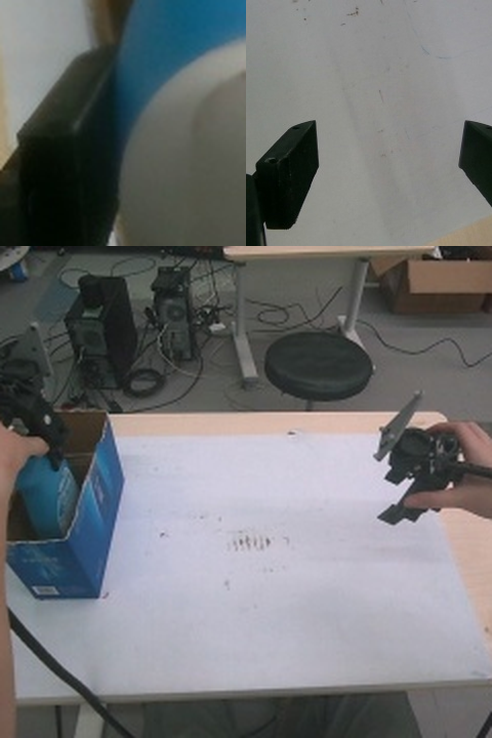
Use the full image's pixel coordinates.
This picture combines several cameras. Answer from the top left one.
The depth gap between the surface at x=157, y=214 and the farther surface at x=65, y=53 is 0.269 m.
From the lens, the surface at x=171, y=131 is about 0.066 m away.
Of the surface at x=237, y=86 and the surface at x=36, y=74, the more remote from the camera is the surface at x=36, y=74.
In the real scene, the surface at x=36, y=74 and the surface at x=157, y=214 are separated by 0.290 m, point to point.
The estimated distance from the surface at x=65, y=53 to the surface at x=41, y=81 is 0.026 m.
